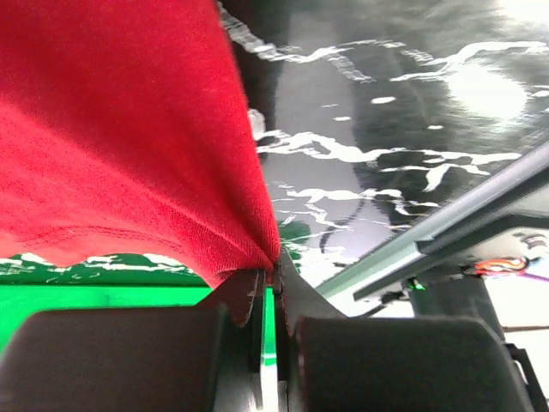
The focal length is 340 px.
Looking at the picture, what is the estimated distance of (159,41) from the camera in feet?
0.281

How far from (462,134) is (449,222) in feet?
0.329

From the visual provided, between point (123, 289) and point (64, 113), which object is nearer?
point (64, 113)

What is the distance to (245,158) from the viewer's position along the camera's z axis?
0.371 ft

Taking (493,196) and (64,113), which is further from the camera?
(493,196)

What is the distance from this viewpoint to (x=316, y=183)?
0.161 metres

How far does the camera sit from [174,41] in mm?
86

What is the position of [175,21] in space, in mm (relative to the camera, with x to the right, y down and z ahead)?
(-25, -46, 82)

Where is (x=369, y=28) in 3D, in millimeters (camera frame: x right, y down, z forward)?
(26, -50, 91)

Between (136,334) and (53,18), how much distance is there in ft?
0.275

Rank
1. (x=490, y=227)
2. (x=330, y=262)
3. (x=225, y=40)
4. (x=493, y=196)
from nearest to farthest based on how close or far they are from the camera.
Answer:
(x=225, y=40), (x=493, y=196), (x=490, y=227), (x=330, y=262)

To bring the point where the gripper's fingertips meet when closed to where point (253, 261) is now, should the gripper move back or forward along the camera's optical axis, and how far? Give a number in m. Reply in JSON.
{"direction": "back", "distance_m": 0.032}

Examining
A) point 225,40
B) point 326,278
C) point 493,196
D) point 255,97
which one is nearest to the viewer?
point 225,40

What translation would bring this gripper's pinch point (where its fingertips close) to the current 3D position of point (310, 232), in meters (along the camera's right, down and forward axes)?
(0.024, -0.005, 0.064)

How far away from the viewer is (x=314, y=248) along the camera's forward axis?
240 mm

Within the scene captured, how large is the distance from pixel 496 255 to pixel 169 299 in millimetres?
266

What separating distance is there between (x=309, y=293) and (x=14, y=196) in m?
0.131

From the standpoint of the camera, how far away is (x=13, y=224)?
15.1 centimetres

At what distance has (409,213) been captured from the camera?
0.655 feet

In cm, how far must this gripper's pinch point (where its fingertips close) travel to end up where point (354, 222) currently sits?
7.6

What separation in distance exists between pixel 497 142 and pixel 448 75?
55 mm

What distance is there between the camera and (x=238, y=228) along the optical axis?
125 millimetres

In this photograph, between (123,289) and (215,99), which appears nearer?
(215,99)

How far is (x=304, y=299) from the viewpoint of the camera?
0.282ft

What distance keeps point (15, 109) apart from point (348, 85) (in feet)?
0.329

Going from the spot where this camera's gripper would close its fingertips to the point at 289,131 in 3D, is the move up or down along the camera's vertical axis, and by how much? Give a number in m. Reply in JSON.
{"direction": "up", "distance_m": 0.049}

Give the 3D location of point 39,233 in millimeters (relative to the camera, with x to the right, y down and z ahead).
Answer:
(-114, 12, 159)
